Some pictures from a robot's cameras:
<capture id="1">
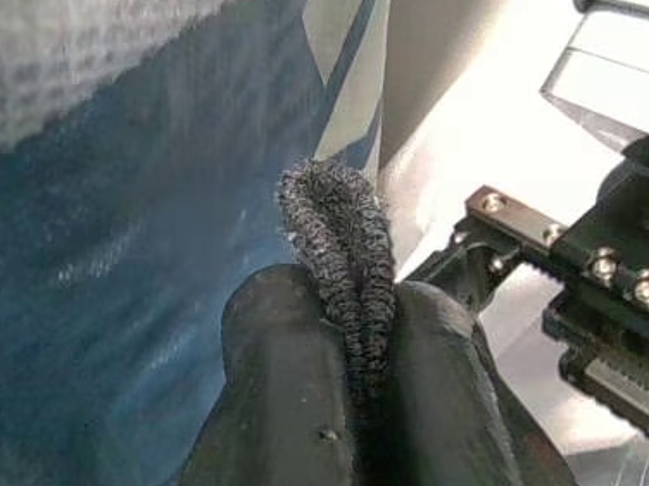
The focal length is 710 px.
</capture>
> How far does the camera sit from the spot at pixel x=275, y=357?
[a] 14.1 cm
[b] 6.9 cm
[b] 6.9 cm
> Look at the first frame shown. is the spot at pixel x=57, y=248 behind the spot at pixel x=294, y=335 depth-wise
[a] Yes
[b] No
[a] Yes
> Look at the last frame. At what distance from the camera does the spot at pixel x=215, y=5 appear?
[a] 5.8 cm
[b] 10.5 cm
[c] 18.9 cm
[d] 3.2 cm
[c] 18.9 cm
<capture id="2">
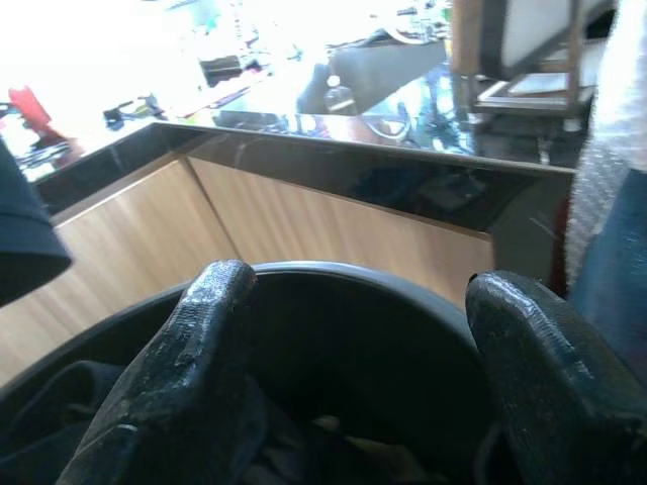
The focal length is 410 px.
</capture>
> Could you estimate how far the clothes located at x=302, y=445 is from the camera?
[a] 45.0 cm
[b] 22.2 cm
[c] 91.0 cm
[b] 22.2 cm
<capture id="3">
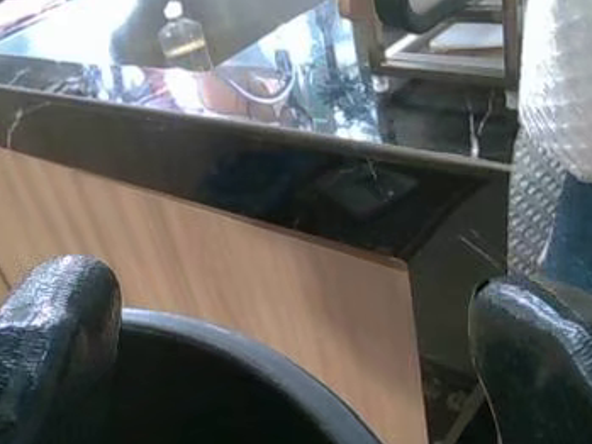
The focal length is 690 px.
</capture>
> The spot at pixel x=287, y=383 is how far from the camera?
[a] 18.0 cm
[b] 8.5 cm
[a] 18.0 cm
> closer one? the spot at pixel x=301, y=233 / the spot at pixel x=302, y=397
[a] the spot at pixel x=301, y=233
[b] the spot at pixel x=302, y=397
[b] the spot at pixel x=302, y=397
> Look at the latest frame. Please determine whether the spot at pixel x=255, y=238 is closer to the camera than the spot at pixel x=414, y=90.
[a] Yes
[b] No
[b] No
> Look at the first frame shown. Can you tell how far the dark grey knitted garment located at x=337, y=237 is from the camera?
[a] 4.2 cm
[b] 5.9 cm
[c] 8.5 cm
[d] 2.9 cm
[c] 8.5 cm
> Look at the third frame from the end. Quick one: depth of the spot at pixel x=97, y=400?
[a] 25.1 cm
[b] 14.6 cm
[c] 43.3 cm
[a] 25.1 cm
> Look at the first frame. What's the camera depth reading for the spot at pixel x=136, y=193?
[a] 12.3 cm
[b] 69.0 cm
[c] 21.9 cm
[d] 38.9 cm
[c] 21.9 cm
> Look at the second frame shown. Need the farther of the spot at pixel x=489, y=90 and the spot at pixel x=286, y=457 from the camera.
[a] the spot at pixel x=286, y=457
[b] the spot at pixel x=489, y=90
[b] the spot at pixel x=489, y=90
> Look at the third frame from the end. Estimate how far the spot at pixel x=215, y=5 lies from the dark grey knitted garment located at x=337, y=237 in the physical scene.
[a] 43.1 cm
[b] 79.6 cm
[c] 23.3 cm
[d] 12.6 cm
[d] 12.6 cm
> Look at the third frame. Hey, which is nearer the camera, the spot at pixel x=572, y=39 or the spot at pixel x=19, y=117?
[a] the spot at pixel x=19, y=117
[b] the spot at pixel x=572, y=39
[b] the spot at pixel x=572, y=39
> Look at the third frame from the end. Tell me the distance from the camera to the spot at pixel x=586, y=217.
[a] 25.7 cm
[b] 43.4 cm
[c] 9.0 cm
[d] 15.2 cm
[d] 15.2 cm
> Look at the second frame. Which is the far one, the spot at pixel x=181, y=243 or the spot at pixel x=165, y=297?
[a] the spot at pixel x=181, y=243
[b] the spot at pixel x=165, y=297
[a] the spot at pixel x=181, y=243
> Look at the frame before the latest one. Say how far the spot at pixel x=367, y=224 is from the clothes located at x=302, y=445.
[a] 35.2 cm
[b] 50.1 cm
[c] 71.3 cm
[b] 50.1 cm
